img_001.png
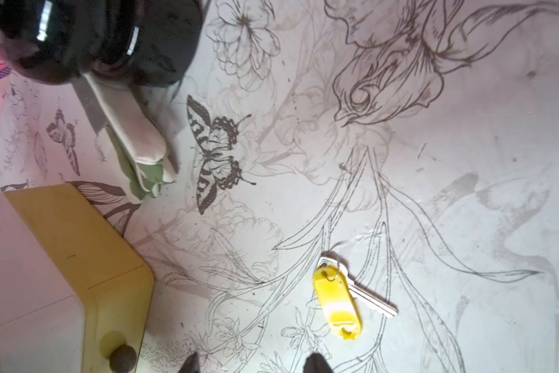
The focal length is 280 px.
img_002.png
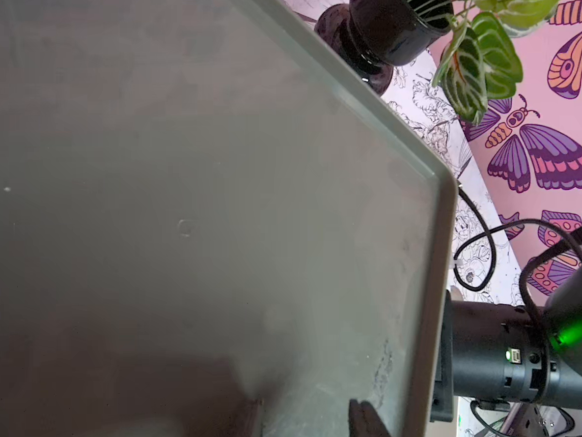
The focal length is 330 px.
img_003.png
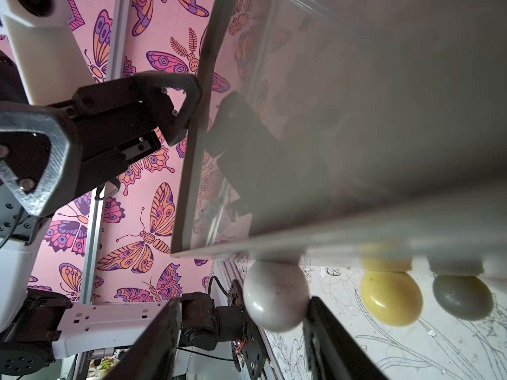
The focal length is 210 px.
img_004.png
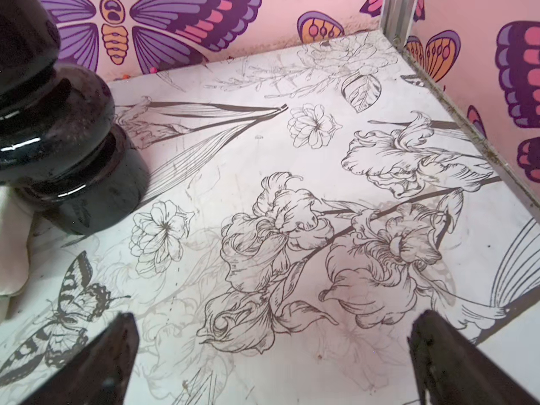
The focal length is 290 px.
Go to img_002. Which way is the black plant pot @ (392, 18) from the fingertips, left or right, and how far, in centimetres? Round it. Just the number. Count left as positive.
-7
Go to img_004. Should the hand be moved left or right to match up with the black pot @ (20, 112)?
left
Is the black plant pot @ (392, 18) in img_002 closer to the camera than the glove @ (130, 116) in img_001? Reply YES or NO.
NO
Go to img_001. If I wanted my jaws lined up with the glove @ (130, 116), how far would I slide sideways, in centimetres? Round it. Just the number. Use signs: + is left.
+9
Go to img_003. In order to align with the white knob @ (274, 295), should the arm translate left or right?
right
